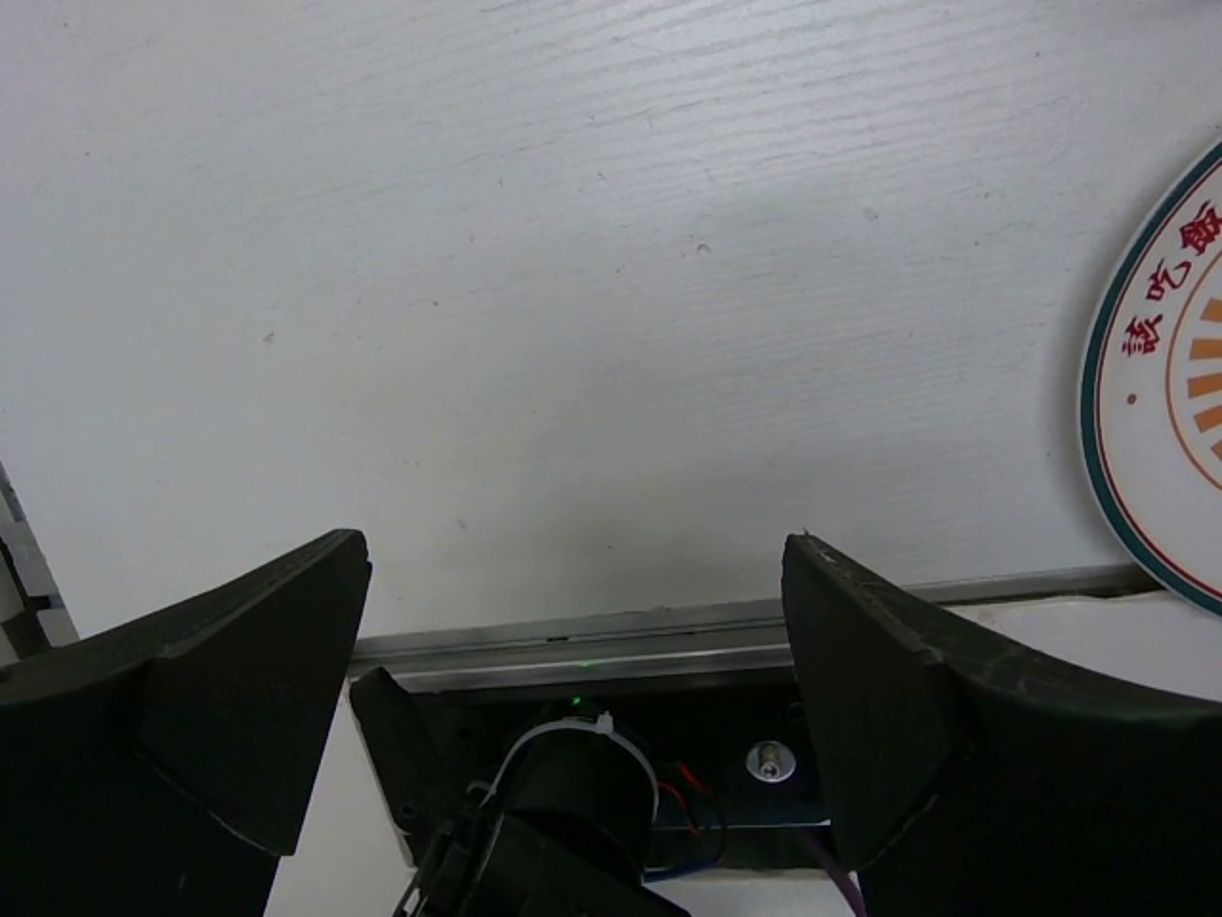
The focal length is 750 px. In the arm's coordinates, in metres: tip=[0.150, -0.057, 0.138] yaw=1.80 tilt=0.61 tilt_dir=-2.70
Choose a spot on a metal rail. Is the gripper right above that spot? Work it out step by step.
Metal rail: at (764, 625)
Going straight down, the gripper lands at: (638, 411)
Gap right in the picture ≈ 0.050 m
Gap up in the picture ≈ -0.085 m
Picture right, in the arm's axes = (cos(yaw), sin(yaw)) = (cos(1.80), sin(1.80)) = (-0.227, 0.974)
Picture up, in the arm's axes = (-sin(yaw), cos(yaw)) = (-0.974, -0.227)
Move = gap right * picture right + gap up * picture up = 0.050 * (-0.227, 0.974) + (-0.085) * (-0.974, -0.227) = (0.071, 0.068) m
Goal = tip + move = (0.150, -0.057) + (0.071, 0.068) = (0.221, 0.011) m
Length of the move = sqrt(0.071^2 + 0.068^2) = 0.098 m
Lined up (within 0.02 m)? 0.098 >= 0.02, so no
